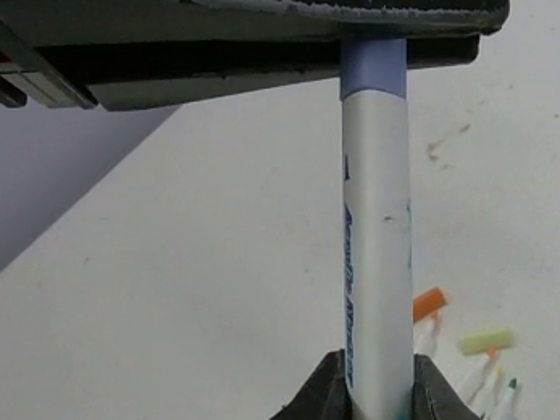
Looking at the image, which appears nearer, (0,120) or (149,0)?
(149,0)

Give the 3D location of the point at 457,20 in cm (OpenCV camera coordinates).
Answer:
(3.0, -3.2, 10.7)

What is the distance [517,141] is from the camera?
464mm

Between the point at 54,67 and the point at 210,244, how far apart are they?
0.420 m

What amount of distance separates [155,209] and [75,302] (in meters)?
0.106

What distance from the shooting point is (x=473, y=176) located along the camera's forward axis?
0.459m

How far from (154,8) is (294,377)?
0.344 meters

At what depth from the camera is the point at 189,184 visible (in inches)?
23.54

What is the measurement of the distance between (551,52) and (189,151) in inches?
13.38

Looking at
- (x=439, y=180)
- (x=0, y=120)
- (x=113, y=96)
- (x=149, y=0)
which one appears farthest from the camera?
(x=0, y=120)

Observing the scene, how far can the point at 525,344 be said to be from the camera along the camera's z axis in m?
0.354

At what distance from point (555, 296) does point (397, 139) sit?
11.76 inches

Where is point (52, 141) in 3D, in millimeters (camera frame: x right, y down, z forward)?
(-216, -64, 665)

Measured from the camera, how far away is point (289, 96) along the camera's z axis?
0.624 m

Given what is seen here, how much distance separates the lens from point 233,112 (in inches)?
25.47

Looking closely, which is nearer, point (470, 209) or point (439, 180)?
point (470, 209)

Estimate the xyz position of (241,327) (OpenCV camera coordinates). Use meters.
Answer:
(-0.027, 0.084, 0.460)

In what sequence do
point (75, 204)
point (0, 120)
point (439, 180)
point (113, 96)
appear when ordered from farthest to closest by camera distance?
1. point (75, 204)
2. point (0, 120)
3. point (439, 180)
4. point (113, 96)

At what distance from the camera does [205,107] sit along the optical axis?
673 mm

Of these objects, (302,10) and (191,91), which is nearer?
(302,10)

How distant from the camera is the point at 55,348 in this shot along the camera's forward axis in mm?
529

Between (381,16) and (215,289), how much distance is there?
0.407 meters

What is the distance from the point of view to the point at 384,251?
0.112 meters
